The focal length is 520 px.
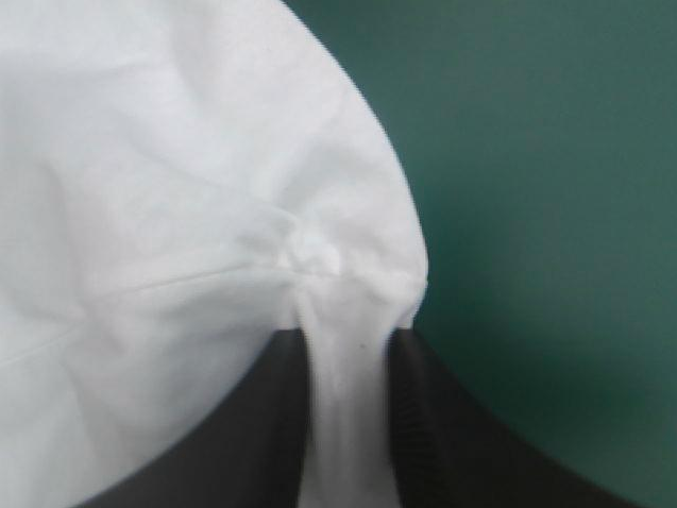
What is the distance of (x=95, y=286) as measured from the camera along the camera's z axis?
0.130 m

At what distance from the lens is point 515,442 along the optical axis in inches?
3.01

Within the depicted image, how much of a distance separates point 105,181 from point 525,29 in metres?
0.108

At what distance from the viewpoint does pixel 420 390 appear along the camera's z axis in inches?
3.60

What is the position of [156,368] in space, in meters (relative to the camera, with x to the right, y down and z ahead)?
(-0.044, 0.028, 0.129)

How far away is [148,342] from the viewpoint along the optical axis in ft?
0.421

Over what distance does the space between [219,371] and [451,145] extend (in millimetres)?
80

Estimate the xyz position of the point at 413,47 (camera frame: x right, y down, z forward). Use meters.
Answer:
(0.019, -0.052, 0.131)

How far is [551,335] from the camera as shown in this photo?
13.0cm

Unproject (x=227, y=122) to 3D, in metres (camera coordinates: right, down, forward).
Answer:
(-0.027, -0.033, 0.129)

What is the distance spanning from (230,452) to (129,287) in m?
0.066

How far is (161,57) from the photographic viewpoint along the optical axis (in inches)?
5.04

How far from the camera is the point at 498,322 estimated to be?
0.132 m

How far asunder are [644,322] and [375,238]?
6.6 centimetres

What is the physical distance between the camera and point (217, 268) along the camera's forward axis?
0.125m

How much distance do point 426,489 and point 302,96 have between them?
92 millimetres

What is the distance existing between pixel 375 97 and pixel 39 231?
0.296 ft

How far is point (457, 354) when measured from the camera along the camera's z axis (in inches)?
5.26
